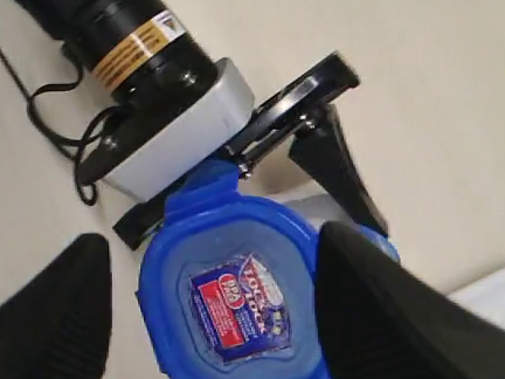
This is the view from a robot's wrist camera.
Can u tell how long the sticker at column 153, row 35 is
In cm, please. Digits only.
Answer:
4.7
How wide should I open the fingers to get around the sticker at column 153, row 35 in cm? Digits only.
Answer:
1.5
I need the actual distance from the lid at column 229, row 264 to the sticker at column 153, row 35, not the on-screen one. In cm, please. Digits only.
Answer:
12.2
